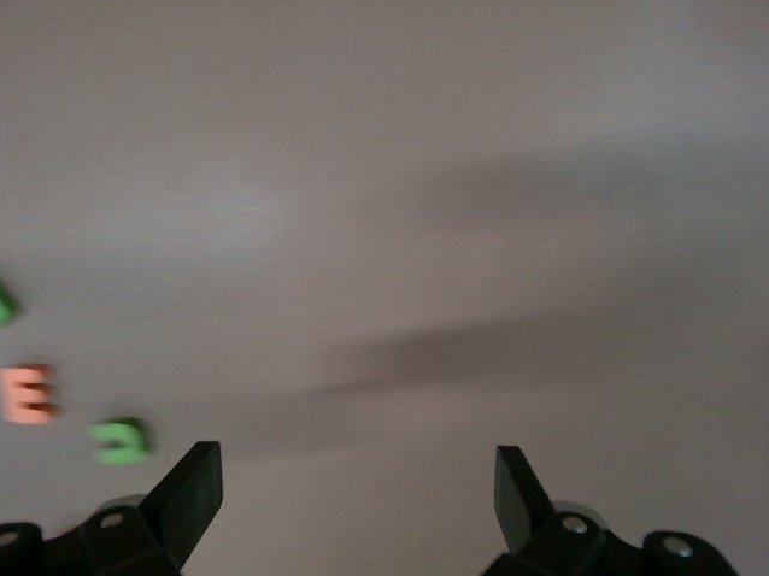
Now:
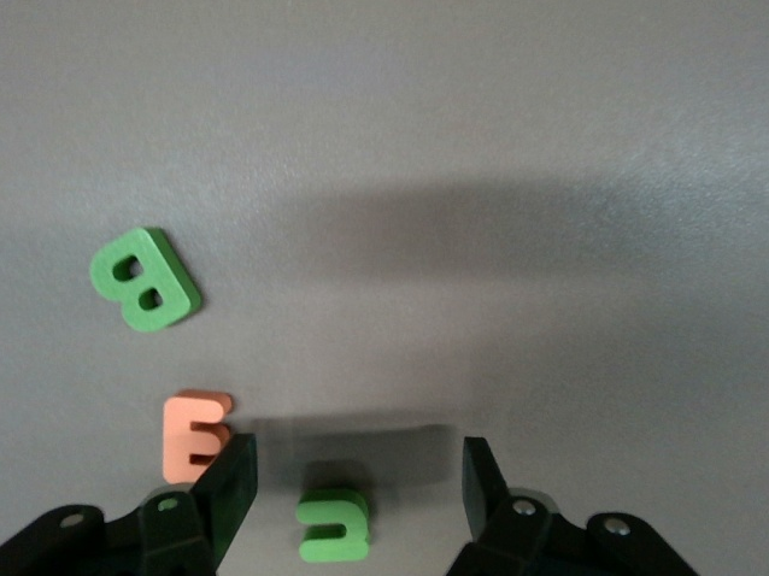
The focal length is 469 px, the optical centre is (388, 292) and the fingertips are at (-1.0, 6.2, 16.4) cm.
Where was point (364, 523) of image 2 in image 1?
[136, 437]
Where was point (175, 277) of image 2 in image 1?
out of view
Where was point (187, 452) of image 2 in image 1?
[21, 402]
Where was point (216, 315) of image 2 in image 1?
[32, 317]
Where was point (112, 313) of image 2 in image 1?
out of view
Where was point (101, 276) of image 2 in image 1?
out of view
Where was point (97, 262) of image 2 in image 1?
out of view
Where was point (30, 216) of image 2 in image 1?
out of view
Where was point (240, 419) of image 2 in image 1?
[60, 381]
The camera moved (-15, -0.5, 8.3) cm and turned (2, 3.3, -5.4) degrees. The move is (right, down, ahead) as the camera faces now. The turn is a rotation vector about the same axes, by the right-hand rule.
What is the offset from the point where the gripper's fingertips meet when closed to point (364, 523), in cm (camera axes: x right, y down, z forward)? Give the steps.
Match in image 1: (136, 437)
Lens distortion: small
With the camera's turn undone = (136, 437) rotated by (-2, -3.3, 5.4) degrees = (83, 434)
Disparity in x = 83 - 364 = -281 px
Pixels from centre = 83 - 388 = -305 px
Depth = (focal length * move right - pixels from centre * move ahead) / disparity = (469 * (-15) - (-305) * 8.3) / (-281) = (-7035 - (-2531.5)) / (-281) = -4503.5 / (-281) = 16.0 cm
Right of the camera = (x - centre x) * depth / focal length = (364 - 388) * 16.0 / 469 = -0.8 cm
Down from the camera = (y - centre y) * depth / focal length = (523 - 292) * 16.0 / 469 = 7.9 cm
Offset = (right, down, depth) - fingertips = (-0.8, 7.9, 16.0) - (-1.0, 6.2, 16.4) = (0.2, 1.7, -0.4) cm
If I closed now, would that point be between the fingertips? maybe
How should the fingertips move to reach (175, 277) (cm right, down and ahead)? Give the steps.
Match in image 1: out of view, so can't triangulate
Depth by eye ~ 14.7 cm
Right of the camera = (x - centre x) * depth / focal length = (175 - 388) * 14.7 / 469 = -6.7 cm
Down from the camera = (y - centre y) * depth / focal length = (277 - 292) * 14.7 / 469 = -0.5 cm
Offset = (right, down, depth) - fingertips = (-6.7, -0.5, 14.7) - (-1.0, 6.2, 16.4) = (-5.7, -6.7, -1.7) cm
If I closed now, would that point be between the fingertips? no
